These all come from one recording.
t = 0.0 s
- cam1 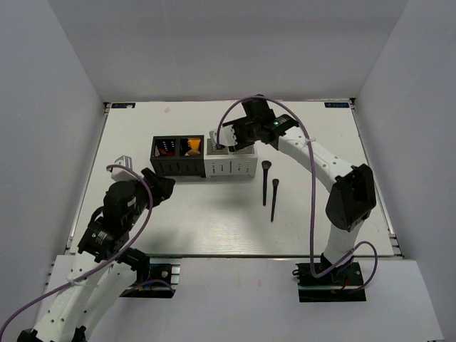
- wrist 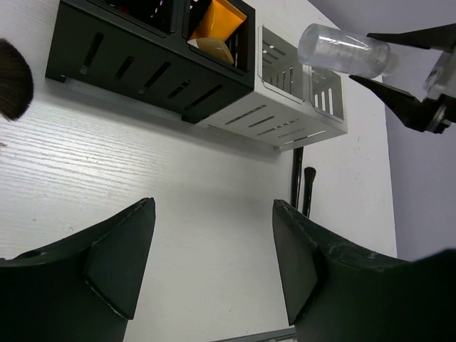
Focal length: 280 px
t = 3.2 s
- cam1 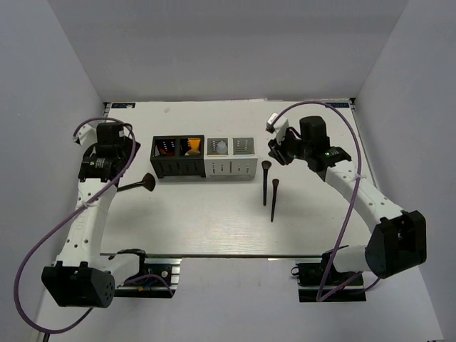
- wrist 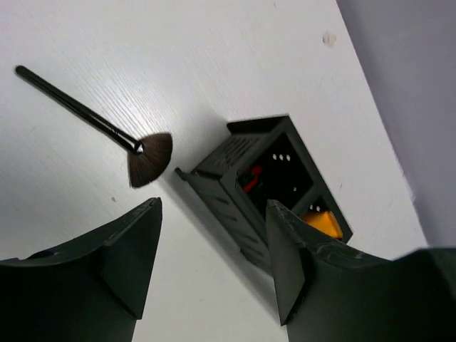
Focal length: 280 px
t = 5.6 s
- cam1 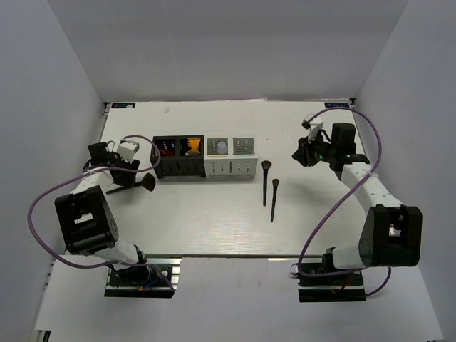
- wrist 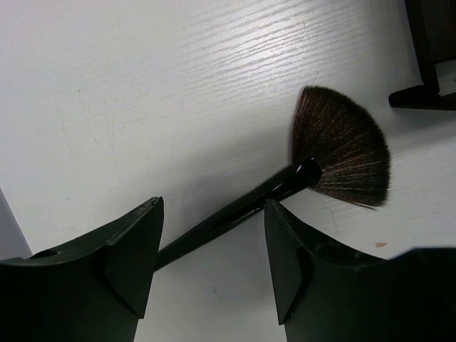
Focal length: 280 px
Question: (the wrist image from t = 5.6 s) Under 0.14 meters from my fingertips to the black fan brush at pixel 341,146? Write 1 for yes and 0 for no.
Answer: 1

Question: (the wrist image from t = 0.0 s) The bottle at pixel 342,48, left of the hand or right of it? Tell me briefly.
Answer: Going by the photo, right.

